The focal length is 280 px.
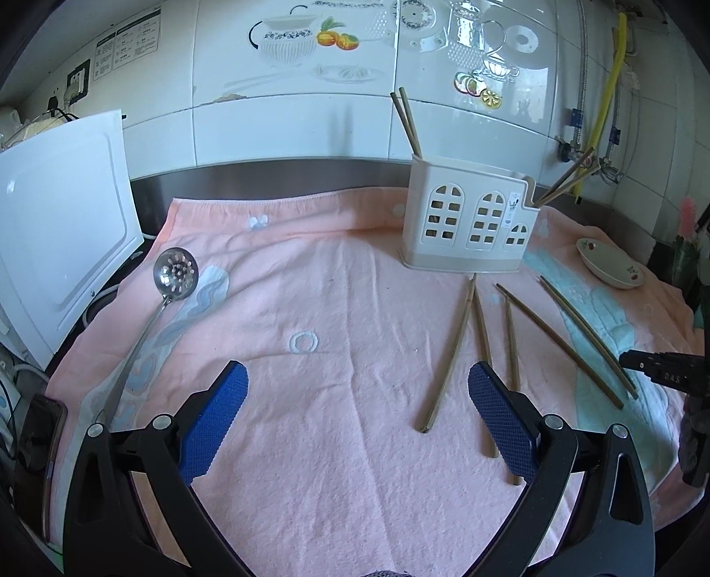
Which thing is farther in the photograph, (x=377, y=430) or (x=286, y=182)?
(x=286, y=182)

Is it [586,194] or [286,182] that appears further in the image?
[586,194]

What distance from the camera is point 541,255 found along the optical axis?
433 mm

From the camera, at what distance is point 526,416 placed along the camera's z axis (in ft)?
0.22

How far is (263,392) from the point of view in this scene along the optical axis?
0.20 meters

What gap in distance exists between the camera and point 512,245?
0.34m

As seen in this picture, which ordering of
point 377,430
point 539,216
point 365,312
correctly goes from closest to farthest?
point 377,430 → point 365,312 → point 539,216

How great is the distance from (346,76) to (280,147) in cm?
15.8

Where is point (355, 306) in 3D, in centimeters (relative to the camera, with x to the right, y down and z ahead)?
(0.0, 1.9, 28.9)

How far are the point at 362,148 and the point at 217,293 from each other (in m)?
0.31

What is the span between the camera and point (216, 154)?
37.7 cm

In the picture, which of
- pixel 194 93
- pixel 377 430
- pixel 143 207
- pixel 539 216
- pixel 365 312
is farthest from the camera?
pixel 539 216

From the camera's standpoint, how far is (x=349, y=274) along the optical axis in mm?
337

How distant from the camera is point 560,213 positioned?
453 mm

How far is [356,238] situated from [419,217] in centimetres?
12.1

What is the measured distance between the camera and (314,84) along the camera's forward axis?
0.33m

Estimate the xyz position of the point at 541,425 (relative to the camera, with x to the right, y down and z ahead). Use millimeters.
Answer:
(56, 41, 61)

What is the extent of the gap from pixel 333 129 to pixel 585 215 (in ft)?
1.97

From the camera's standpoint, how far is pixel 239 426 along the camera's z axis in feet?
0.56

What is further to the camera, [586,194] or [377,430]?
[586,194]

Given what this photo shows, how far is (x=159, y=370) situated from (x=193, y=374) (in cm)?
3.8

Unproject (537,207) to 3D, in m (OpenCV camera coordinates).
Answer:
(0.259, -0.114, 0.315)

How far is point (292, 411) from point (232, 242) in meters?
0.28
